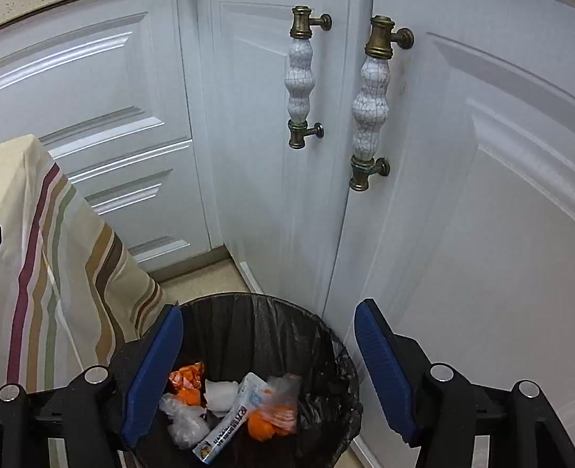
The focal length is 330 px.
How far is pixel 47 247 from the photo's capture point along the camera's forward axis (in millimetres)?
257

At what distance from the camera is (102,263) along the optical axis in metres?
0.417

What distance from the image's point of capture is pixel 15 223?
0.206m

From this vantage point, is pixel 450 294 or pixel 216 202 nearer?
pixel 450 294

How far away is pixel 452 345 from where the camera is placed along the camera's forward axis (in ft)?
0.689

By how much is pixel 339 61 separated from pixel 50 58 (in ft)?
1.521

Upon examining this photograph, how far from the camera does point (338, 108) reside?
24.0cm

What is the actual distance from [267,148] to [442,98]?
26.1 centimetres

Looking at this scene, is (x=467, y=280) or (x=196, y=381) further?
(x=196, y=381)

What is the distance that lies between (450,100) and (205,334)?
0.401 m

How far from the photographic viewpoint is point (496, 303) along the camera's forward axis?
16.6 cm

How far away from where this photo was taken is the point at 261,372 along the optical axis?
1.335 feet

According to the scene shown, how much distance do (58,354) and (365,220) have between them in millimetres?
286

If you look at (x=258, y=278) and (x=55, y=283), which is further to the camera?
(x=258, y=278)

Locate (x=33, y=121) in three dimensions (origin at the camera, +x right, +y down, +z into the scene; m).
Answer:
(-0.429, -0.190, 0.400)

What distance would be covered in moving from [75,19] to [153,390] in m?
0.542

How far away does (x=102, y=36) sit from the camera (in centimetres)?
38.6

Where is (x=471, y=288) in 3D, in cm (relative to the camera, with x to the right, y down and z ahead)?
(11.9, 3.5, 18.3)

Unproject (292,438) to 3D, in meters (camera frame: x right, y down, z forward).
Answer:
(0.010, 0.252, 0.344)

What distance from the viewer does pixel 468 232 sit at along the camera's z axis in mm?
175

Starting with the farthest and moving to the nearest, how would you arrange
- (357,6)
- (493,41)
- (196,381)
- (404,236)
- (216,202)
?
(216,202) > (196,381) > (404,236) > (357,6) > (493,41)

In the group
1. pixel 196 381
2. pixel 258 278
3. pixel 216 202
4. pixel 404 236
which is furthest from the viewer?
pixel 216 202

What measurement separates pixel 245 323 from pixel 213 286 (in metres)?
0.440
